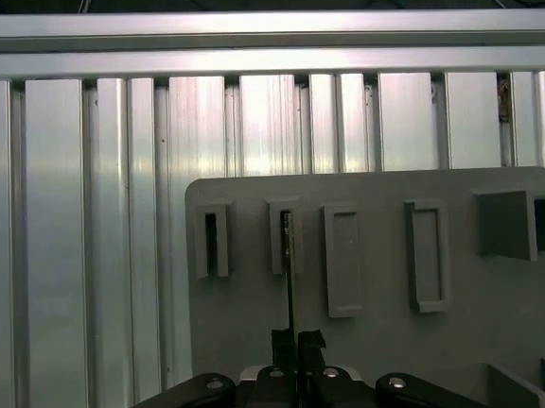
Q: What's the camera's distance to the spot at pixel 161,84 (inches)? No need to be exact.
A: Around 8 inches.
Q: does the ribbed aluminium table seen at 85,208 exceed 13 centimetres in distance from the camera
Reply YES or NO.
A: YES.
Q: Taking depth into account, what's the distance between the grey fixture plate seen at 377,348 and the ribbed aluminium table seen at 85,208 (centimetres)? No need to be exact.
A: Roughly 18 centimetres.
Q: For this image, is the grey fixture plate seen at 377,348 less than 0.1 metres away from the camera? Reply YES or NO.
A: NO.
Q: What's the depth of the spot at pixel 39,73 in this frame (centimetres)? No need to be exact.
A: Somewhere near 21 centimetres.
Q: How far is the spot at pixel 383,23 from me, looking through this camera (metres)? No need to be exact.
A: About 0.21 metres from the camera.
